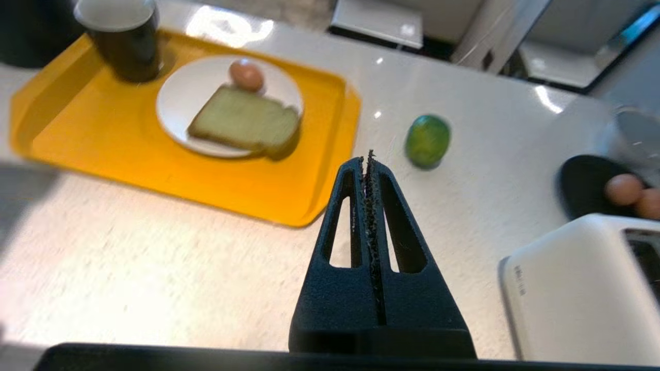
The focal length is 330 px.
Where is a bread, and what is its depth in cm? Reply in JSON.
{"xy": [243, 122], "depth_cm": 44.8}
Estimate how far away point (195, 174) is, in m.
0.42
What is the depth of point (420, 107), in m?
0.58
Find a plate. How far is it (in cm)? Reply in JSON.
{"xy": [175, 103], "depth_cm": 46.6}
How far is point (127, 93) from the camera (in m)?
0.48
